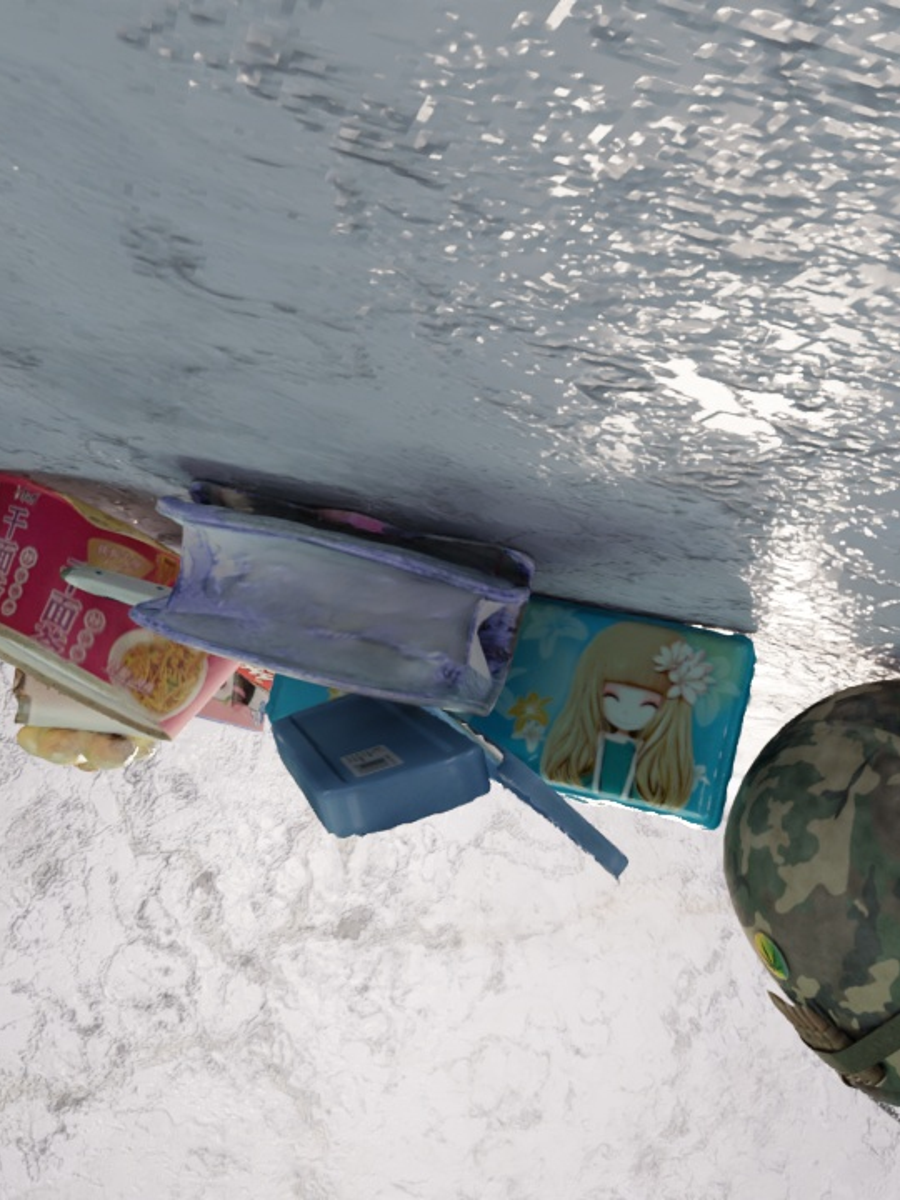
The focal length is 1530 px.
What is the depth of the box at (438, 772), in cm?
61.7
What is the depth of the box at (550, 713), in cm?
78.5
